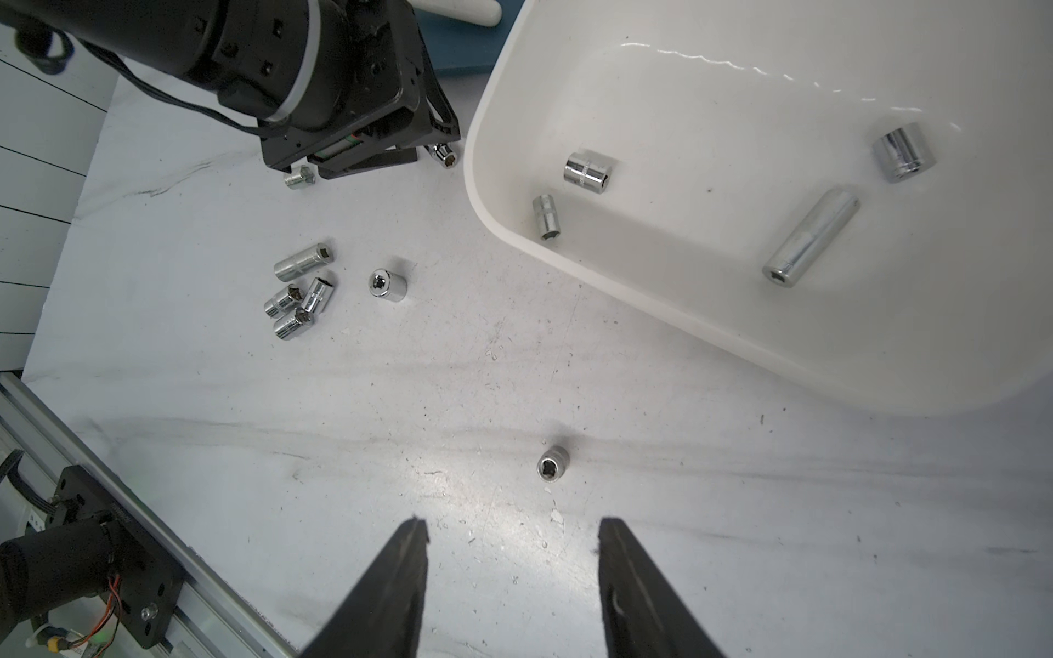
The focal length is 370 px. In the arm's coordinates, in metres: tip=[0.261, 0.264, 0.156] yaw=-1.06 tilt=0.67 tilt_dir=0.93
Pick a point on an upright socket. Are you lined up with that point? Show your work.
Upright socket: at (553, 463)
Going straight down, the gripper lands at: (585, 451)
Error right in the picture ~ -0.016 m
Error up in the picture ~ -0.004 m
Picture right, in the arm's axes = (cos(yaw), sin(yaw)) = (cos(-1.06), sin(-1.06)) = (0.489, -0.872)
Picture up, in the arm's axes = (-sin(yaw), cos(yaw)) = (0.872, 0.489)
Move = error right * picture right + error up * picture up = -0.016 * (0.489, -0.872) + (-0.004) * (0.872, 0.489) = (-0.011, 0.012) m
Goal = tip + move = (0.261, 0.264) + (-0.011, 0.012) = (0.250, 0.276) m
Length of the move = sqrt((-0.011)**2 + 0.012**2) = 0.016 m
Lined up (within 0.02 m)? 0.016 < 0.02, so yes
